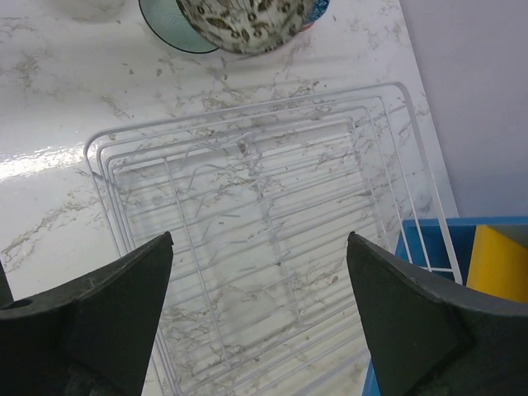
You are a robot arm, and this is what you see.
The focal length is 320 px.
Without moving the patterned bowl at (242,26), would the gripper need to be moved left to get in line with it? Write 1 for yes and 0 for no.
1
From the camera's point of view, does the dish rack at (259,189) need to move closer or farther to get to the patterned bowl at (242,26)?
closer
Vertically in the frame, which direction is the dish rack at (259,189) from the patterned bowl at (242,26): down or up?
down
